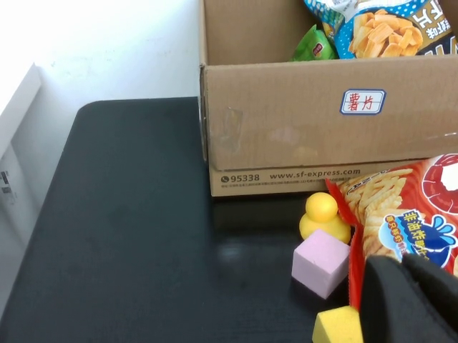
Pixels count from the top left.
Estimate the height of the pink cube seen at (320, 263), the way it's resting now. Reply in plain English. It stands 1.3 inches high.
